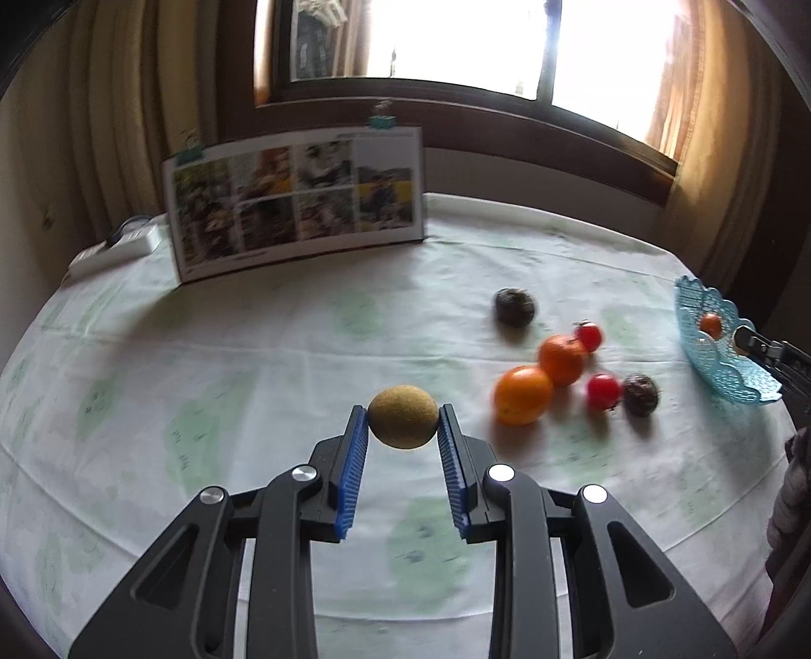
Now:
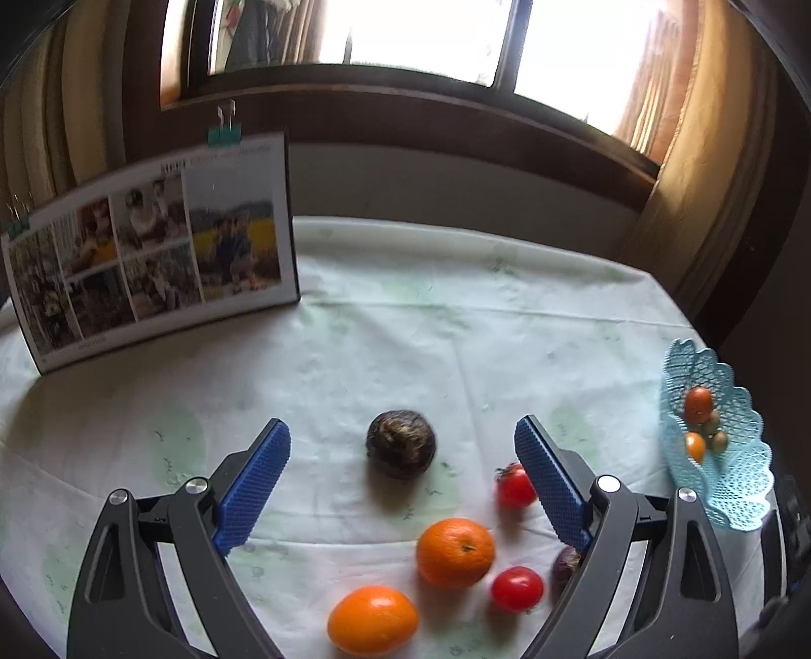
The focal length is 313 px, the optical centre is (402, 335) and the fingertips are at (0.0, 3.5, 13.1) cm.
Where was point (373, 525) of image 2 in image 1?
[504, 351]
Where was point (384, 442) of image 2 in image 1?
[507, 300]
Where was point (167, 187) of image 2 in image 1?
[340, 148]
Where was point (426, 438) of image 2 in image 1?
[531, 299]
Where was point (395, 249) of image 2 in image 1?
[482, 216]
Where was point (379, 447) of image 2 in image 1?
[504, 302]
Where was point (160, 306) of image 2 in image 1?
[323, 232]
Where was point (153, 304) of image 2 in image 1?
[318, 229]
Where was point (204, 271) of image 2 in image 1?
[362, 210]
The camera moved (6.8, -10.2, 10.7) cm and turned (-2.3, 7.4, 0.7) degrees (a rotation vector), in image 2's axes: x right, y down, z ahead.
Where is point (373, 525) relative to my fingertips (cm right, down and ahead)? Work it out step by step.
Match in image 1: (504, 351)
Lens distortion: too large to triangulate
Depth ≈ 14.7 cm
Right of the camera ≈ -1.6 cm
Down from the camera ≈ 10.3 cm
Offset = (right, down, depth) − fingertips = (-1.6, 10.3, 14.7) − (0.0, 3.5, 13.1) = (-1.6, 6.8, 1.6) cm
Between the fingers? no
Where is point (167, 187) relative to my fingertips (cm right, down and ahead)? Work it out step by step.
Match in image 1: (340, 148)
Lens distortion: too large to triangulate
Depth ≈ 16.1 cm
Right of the camera ≈ -17.3 cm
Down from the camera ≈ -10.8 cm
Offset = (right, down, depth) − fingertips = (-17.3, -10.8, 16.1) − (0.0, 3.5, 13.1) = (-17.3, -14.3, 3.0) cm
Between the fingers? no
